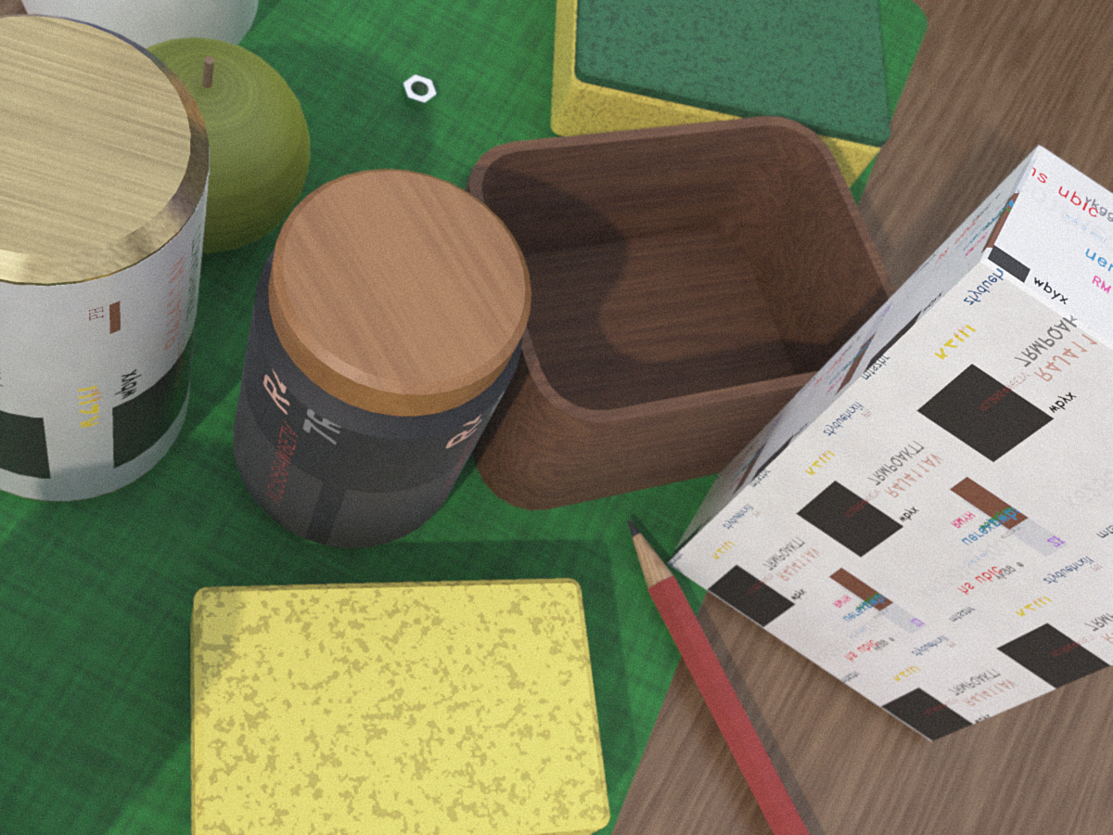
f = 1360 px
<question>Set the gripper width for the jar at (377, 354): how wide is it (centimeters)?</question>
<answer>6.1</answer>
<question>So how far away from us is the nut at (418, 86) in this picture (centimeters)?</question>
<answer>45.5</answer>
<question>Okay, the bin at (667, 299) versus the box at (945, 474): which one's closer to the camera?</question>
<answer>box</answer>
